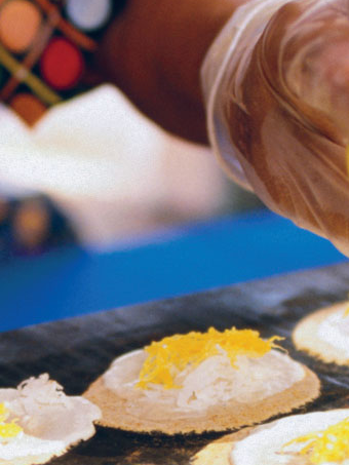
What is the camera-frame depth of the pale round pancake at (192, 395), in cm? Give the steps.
Edge pixels: (85, 391), (319, 394)
Actual span parallel to the image plane ≈ 6.4 cm
Span in pixels = √((319 − 85)² + (394 − 391)²) = 234 px
Focal length ≈ 1870 px
Distance from the camera = focal length × actual span / span in pixels = 1870 × 6.4 / 234 = 51.1 cm
